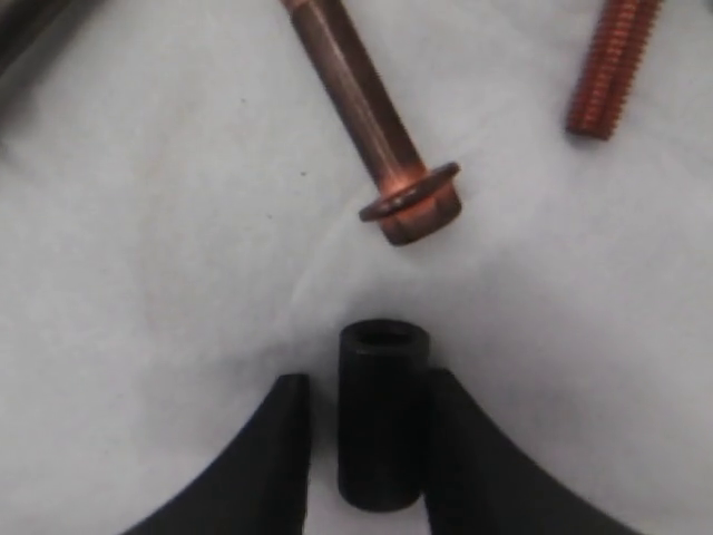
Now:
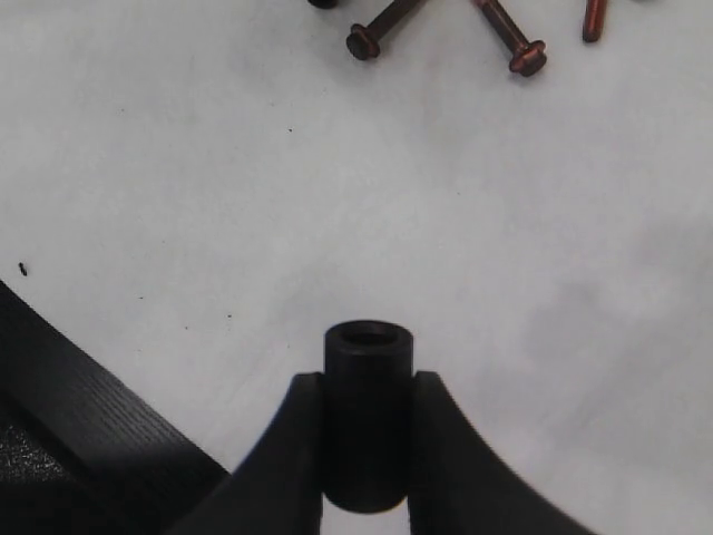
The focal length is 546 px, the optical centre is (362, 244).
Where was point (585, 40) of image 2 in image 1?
[572, 133]
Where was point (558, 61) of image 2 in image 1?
[495, 189]
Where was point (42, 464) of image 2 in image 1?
out of view
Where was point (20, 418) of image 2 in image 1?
out of view
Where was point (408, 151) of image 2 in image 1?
[97, 400]
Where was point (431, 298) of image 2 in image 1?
out of view
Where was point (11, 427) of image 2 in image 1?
out of view
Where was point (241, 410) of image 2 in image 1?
out of view
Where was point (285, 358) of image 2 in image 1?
out of view
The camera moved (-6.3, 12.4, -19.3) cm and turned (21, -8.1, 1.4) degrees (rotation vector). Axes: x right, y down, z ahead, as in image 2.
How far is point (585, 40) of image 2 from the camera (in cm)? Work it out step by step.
Match in image 1: (572, 133)
Lens distortion: small
Without the rotation = (572, 133) rotated by (-21, 8.1, -1.4) degrees = (664, 329)
Shift in y = 329 - 40 = 289 px
Pixels from centre = 329 - 244 = 85 px
Depth = (focal length · move down - pixels from centre · move ahead) / shift = (546 · 12.4 - 85 · (-19.3)) / 289 = (6770.4 - (-1640.5)) / 289 = 8410.9 / 289 = 29.1 cm
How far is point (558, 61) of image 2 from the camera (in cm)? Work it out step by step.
Match in image 1: (495, 189)
Lens distortion: small
Without the rotation = (495, 189) rotated by (-21, 8.1, -1.4) degrees = (588, 391)
Shift in y = 391 - 61 = 330 px
Pixels from centre = 391 - 244 = 147 px
Depth = (focal length · move down - pixels from centre · move ahead) / shift = (546 · 12.4 - 147 · (-19.3)) / 330 = (6770.4 - (-2837.1)) / 330 = 9607.5 / 330 = 29.1 cm
